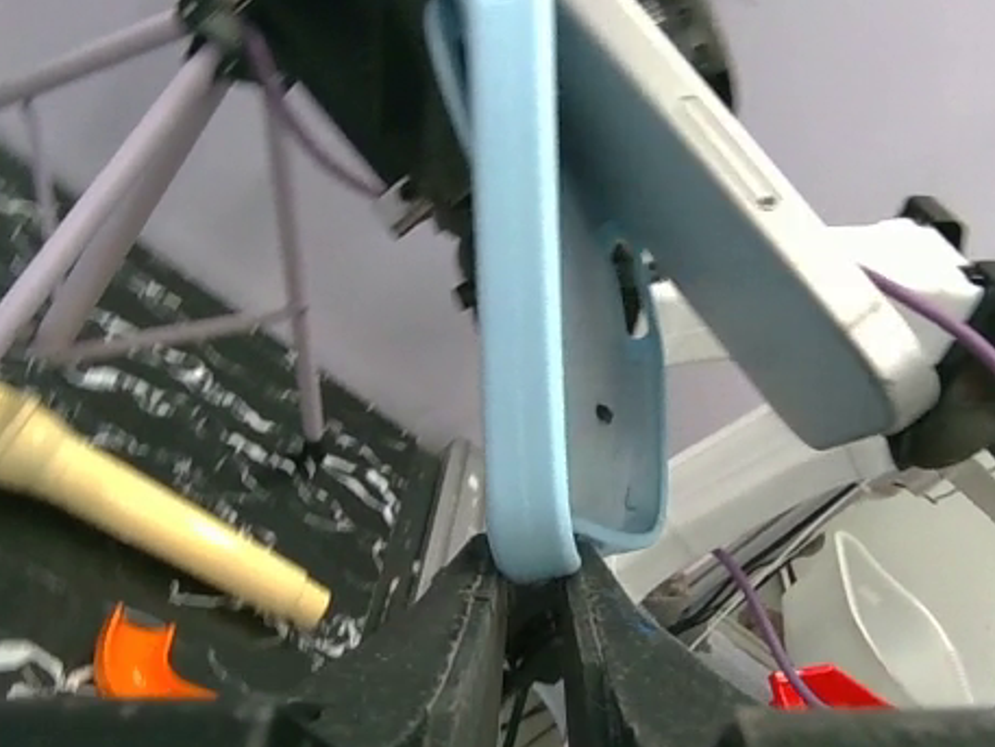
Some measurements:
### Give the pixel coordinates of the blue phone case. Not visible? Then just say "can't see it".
519,292

